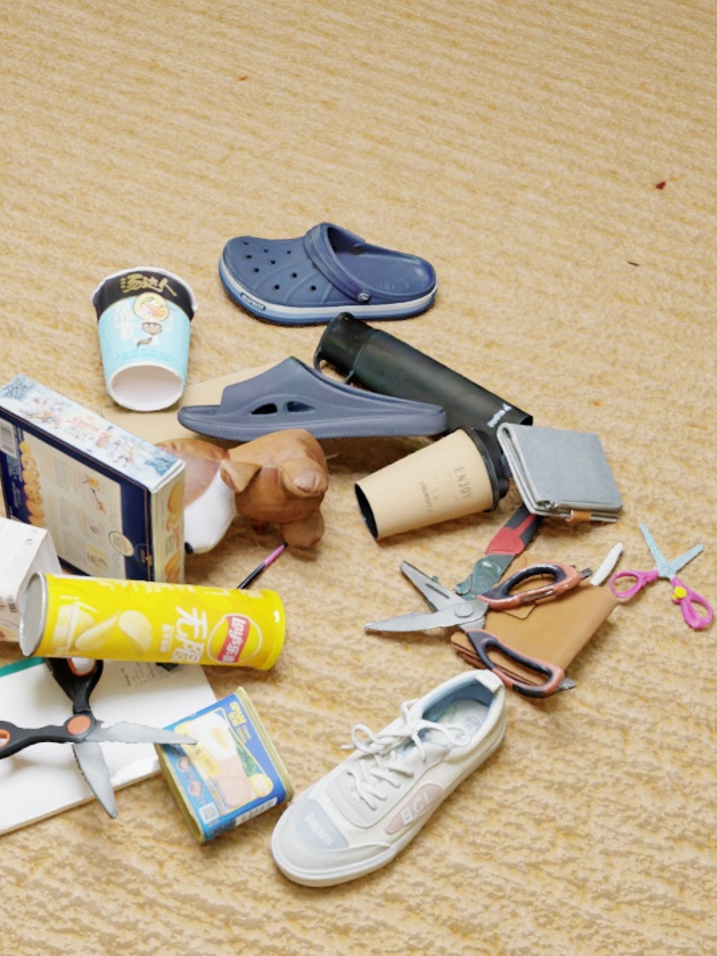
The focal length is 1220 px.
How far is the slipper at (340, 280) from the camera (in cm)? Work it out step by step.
Edges: (221, 280), (432, 266)
Actual span parallel to the image plane ≈ 24.0 cm
Span in pixels = √((432 - 221)² + (280 - 266)²) = 211 px
Depth = focal length × actual span / span in pixels = 1220 × 24.0 / 211 = 138.8 cm
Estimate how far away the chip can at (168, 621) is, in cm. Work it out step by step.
Edges: (19, 614), (285, 631)
Actual span parallel to the image plane ≈ 22.6 cm
Span in pixels = √((285 - 19)² + (631 - 614)²) = 267 px
Depth = focal length × actual span / span in pixels = 1220 × 22.6 / 267 = 103.3 cm
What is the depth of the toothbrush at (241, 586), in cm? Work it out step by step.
Edges: (285, 545), (165, 670)
Actual span parallel to the image plane ≈ 16.1 cm
Span in pixels = √((285 - 165)² + (670 - 545)²) = 173 px
Depth = focal length × actual span / span in pixels = 1220 × 16.1 / 173 = 113.5 cm
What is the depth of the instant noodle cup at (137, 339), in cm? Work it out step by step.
Edges: (143, 266), (143, 411)
Actual span parallel to the image plane ≈ 15.1 cm
Span in pixels = 411 - 266 = 145 px
Depth = focal length × actual span / span in pixels = 1220 × 15.1 / 145 = 127.0 cm
